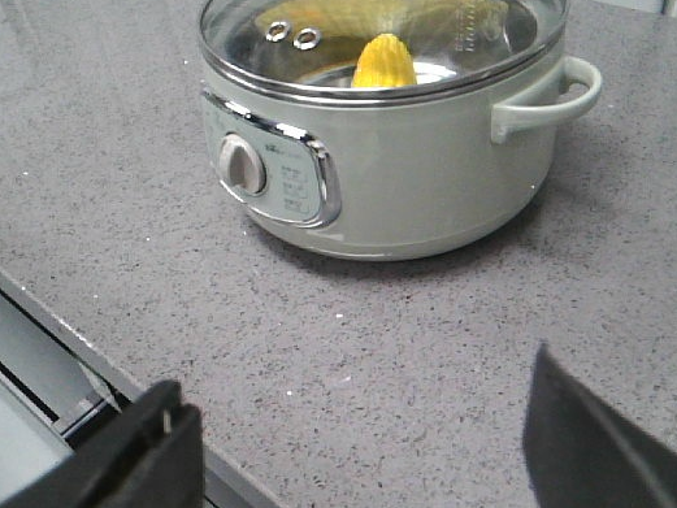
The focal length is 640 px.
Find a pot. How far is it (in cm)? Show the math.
Pixel: (424, 118)
Opposite edges: (204, 104), (593, 104)
Size in pixels = 593 − 204 = 389 px
True size ≈ 22.9 cm
Depth = focal length × true size / size in pixels = 640 × 22.9 / 389 = 37.7 cm
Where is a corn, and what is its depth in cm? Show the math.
Pixel: (383, 65)
Opposite edges: (358, 61), (411, 59)
Size in pixels = √((411 − 358)² + (61 − 59)²) = 53 px
True size ≈ 4.0 cm
Depth = focal length × true size / size in pixels = 640 × 4.0 / 53 = 48.3 cm
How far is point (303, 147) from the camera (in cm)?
35.8
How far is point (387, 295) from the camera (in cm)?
42.0
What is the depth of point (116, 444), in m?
0.09
